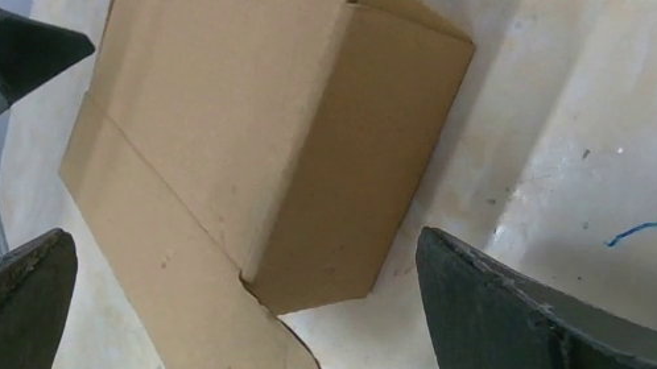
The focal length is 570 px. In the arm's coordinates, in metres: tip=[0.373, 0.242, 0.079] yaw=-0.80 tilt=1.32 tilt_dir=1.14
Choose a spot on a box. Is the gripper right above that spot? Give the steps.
Box: pixel (279, 71)
Where the gripper would land: (406, 254)
Error right in the image ≈ 0.003 m
Error up in the image ≈ 0.049 m
Image right, in the arm's axes = (cos(yaw), sin(yaw)) = (cos(-0.80), sin(-0.80)) = (0.697, -0.717)
Image up, in the arm's axes = (-sin(yaw), cos(yaw)) = (0.717, 0.697)
Move = error right × image right + error up × image up = 0.003 × (0.697, -0.717) + 0.049 × (0.717, 0.697) = (0.037, 0.032) m
New position = tip + move = (0.373, 0.242) + (0.037, 0.032) = (0.410, 0.274) m
Distance to move = √(0.037² + 0.032²) = 0.049 m
Lined up (within 0.02 m)? 0.049 ≥ 0.02, so no
